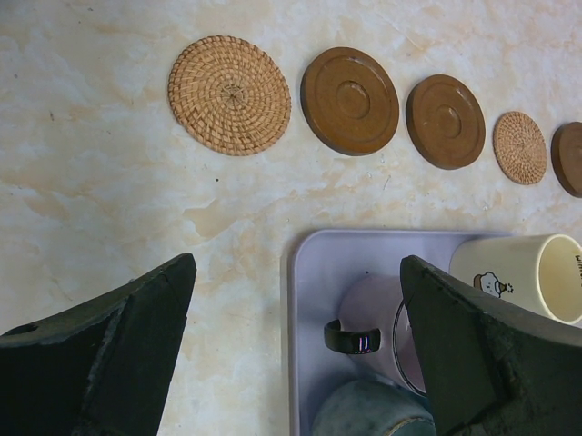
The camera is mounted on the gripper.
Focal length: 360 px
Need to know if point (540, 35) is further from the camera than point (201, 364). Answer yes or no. Yes
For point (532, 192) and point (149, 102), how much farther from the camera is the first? About 18 cm further away.
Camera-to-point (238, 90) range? Close to 31 cm.
